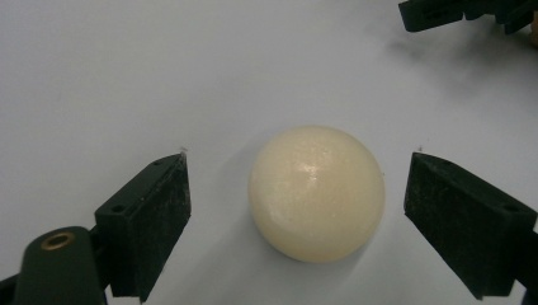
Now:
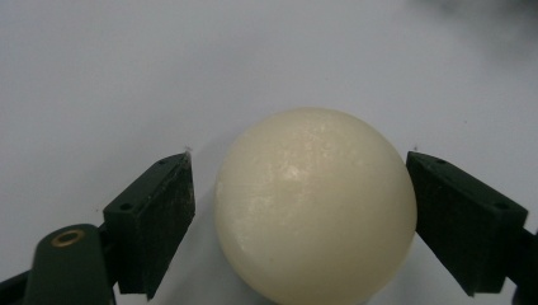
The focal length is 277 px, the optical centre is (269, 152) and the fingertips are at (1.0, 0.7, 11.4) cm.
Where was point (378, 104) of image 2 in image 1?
[362, 125]
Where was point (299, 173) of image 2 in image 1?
[308, 167]
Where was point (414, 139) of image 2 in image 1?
[389, 150]
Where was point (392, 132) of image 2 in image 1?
[373, 145]
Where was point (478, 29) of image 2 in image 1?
[439, 70]
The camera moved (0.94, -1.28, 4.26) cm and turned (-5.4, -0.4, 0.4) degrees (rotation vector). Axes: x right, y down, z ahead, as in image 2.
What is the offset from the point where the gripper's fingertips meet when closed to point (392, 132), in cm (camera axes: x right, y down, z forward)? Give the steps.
In image 1: (373, 145)
Lens distortion: small
Without the rotation = (373, 145) rotated by (5.4, 0.4, -0.4) degrees = (376, 118)
Shift in x = 376 − 392 = -16 px
Pixels from centre = 376 − 269 = 107 px
Depth = (focal length × move right − pixels from centre × move ahead) ÷ shift = (277 × 0.94 − 107 × 4.26) ÷ (-16) = (260.38 − 455.82) ÷ (-16) = -195.44 ÷ (-16) = 12.2 cm
Right of the camera = (x − centre x) × depth ÷ focal length = (392 − 269) × 12.2 ÷ 277 = 5.4 cm
Down from the camera = (y − centre y) × depth ÷ focal length = (132 − 152) × 12.2 ÷ 277 = -0.9 cm
From the fingertips = (right, down, depth) − fingertips = (5.4, -0.9, 12.2) − (1.0, 0.7, 11.4) = (4.4, -1.6, 0.8) cm
Would the fingertips close on that exact spot? maybe
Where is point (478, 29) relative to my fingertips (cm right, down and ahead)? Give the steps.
In image 1: (439, 70)
Lens distortion: small
Without the rotation = (439, 70) rotated by (5.4, 0.4, -0.4) degrees = (447, 39)
Shift in x = 447 − 478 = -31 px
Pixels from centre = 447 − 269 = 178 px
Depth = (focal length × move right − pixels from centre × move ahead) ÷ shift = (277 × 0.94 − 178 × 4.26) ÷ (-31) = (260.38 − 758.28) ÷ (-31) = -497.9 ÷ (-31) = 16.1 cm
Right of the camera ≈ 12.4 cm
Down from the camera ≈ -7.2 cm
From the fingertips = (right, down, depth) − fingertips = (12.4, -7.2, 16.1) − (1.0, 0.7, 11.4) = (11.4, -7.9, 4.7) cm
Would the fingertips close on that exact spot? no
